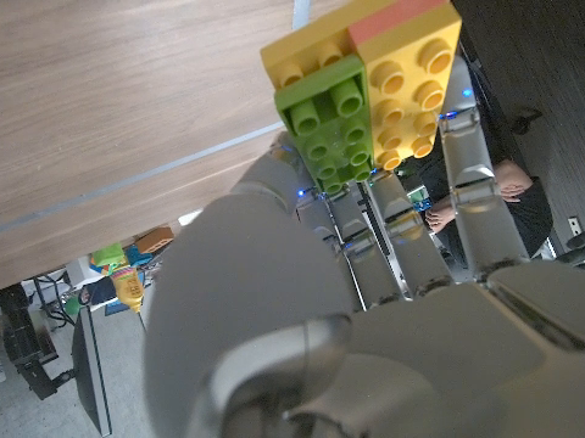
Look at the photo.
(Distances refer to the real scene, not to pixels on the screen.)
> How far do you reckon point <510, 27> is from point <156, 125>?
Around 185.4 cm, point to point.
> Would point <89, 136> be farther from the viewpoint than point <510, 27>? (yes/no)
no
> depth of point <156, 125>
Looks like 35.7 cm.
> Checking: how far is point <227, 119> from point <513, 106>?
It's about 184.1 cm.
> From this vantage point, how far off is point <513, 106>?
150.4 cm, roughly.
